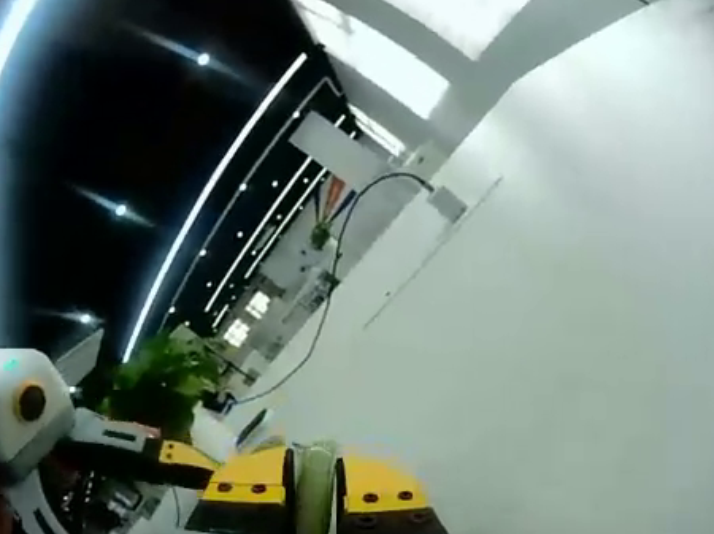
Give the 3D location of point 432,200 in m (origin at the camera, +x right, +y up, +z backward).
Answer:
(0.107, 0.095, -0.465)

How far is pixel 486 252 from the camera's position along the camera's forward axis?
312mm

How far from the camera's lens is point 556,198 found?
0.248 meters

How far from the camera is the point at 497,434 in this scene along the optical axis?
0.461 feet

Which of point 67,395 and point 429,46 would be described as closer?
point 67,395

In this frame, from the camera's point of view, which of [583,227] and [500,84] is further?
[500,84]

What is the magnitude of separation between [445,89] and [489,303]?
2.819 meters

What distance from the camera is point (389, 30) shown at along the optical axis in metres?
2.204

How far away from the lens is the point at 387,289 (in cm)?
54.0

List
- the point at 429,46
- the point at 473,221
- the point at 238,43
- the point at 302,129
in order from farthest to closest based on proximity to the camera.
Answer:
the point at 302,129 > the point at 238,43 > the point at 429,46 > the point at 473,221

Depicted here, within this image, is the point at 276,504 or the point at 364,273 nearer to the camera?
the point at 276,504

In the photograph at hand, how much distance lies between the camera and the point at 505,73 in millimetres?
1679

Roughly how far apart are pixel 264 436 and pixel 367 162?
16.873 ft

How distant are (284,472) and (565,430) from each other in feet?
0.364

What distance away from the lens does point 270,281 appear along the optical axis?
18.466 feet

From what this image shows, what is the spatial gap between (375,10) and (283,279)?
449.5cm

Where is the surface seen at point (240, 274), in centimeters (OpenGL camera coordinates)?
(-203.7, -12.2, -565.6)

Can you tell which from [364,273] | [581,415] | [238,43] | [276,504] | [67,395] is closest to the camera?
[276,504]

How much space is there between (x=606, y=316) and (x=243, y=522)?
167 millimetres

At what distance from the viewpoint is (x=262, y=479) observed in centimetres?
7.7

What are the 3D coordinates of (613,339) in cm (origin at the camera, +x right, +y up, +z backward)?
(11.5, -2.9, -11.5)

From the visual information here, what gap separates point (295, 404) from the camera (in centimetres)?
50.9

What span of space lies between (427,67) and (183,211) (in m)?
3.404
